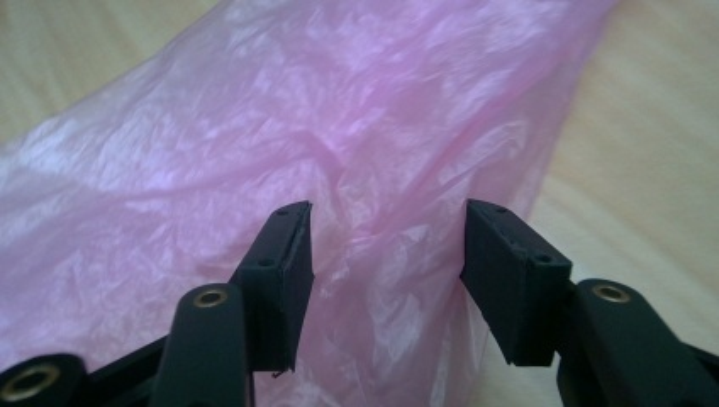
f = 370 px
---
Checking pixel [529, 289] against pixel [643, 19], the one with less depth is pixel [529, 289].
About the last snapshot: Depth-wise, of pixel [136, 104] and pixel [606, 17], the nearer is pixel [136, 104].
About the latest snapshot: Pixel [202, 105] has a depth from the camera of thirteen centimetres.
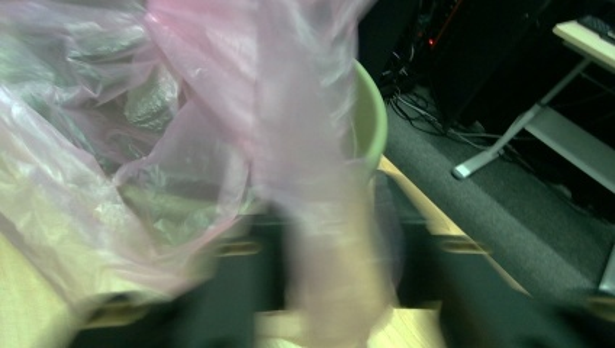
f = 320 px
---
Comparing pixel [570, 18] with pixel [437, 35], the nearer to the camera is pixel [570, 18].
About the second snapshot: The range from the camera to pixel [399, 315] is thirty-three centimetres.
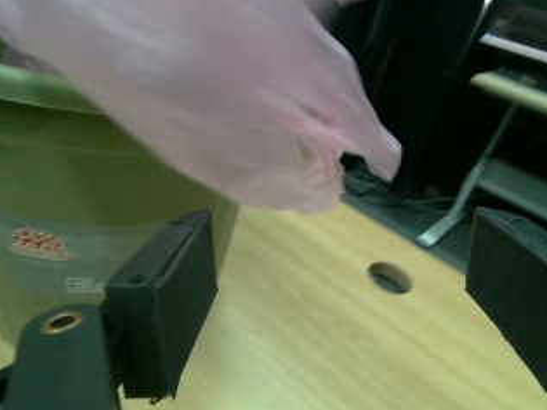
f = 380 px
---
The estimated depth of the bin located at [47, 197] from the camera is seventeen centimetres.
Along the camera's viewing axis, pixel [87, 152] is sixteen centimetres out.
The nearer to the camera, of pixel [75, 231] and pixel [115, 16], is pixel [115, 16].
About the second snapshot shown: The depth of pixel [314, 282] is eight centimetres.
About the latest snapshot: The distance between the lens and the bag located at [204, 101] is fourteen centimetres.
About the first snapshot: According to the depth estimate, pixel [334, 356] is nine centimetres from the camera.
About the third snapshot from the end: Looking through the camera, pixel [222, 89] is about thirteen centimetres away.
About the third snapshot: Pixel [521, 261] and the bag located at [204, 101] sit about eleven centimetres from each other.
